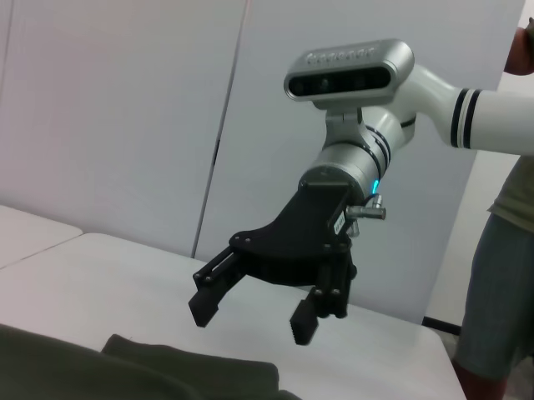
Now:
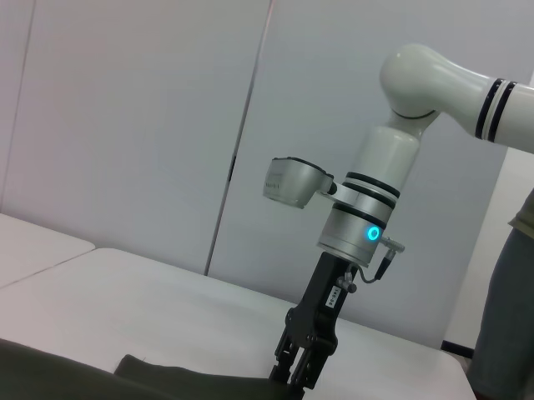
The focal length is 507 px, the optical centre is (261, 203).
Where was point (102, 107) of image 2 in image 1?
[85, 93]
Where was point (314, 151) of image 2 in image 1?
[296, 134]
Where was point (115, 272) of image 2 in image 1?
[103, 256]
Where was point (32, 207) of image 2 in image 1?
[19, 193]
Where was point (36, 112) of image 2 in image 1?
[20, 99]
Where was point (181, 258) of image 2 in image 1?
[168, 242]
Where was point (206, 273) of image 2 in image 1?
[193, 256]
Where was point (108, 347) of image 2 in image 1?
[96, 327]
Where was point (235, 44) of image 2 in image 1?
[217, 28]
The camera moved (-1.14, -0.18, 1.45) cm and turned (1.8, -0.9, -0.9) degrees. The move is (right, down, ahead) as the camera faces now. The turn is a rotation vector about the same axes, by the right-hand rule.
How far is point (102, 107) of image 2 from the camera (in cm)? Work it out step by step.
In image 1: (85, 93)
Lens distortion: small
With the camera's turn undone = (85, 93) rotated by (-1.8, 0.9, 0.9) degrees = (97, 107)
Shift in x = 97 - 102 = -5 px, too small to triangulate
Estimated depth ≈ 82.7 cm
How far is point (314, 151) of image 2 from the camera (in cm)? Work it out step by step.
In image 1: (296, 134)
Lens distortion: small
With the camera's turn undone = (296, 134) rotated by (-1.8, 0.9, 0.9) degrees = (305, 151)
Shift in x = 305 - 314 = -9 px, too small to triangulate
Estimated depth ≈ 78.1 cm
